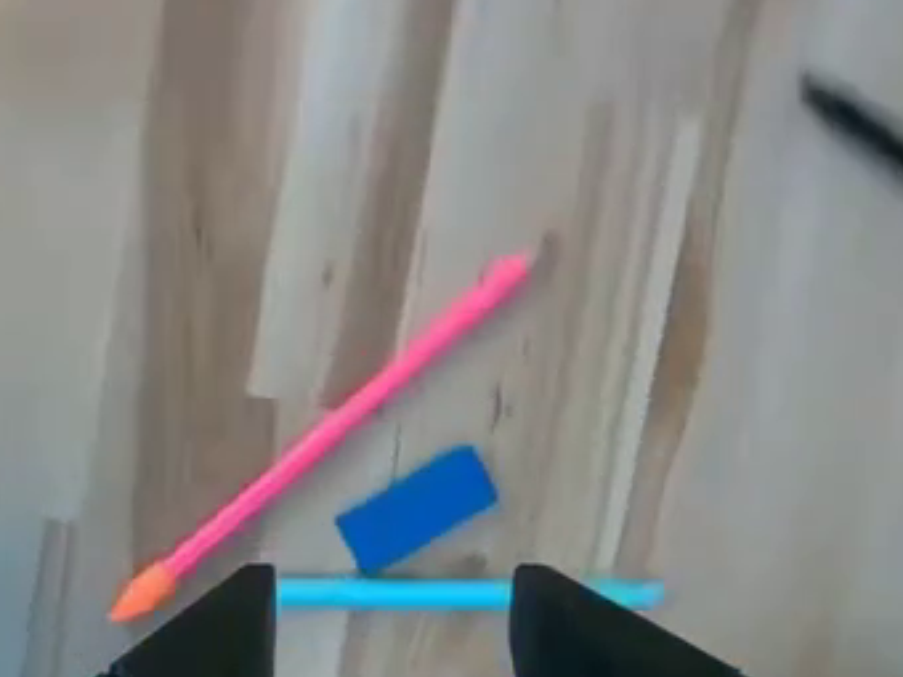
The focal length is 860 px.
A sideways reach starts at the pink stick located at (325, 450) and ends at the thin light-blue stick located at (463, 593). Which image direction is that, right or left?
right
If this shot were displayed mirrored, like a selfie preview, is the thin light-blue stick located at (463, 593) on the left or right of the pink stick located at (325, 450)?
left
